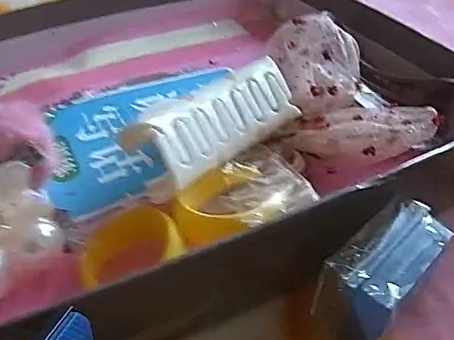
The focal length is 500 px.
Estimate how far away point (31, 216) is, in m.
0.149
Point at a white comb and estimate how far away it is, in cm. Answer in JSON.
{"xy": [210, 131], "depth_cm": 16.6}
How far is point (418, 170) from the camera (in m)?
0.168
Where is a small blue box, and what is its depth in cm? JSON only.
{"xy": [384, 272], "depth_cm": 14.4}
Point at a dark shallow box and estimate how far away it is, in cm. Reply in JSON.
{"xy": [210, 264], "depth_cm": 13.1}
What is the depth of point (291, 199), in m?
0.159
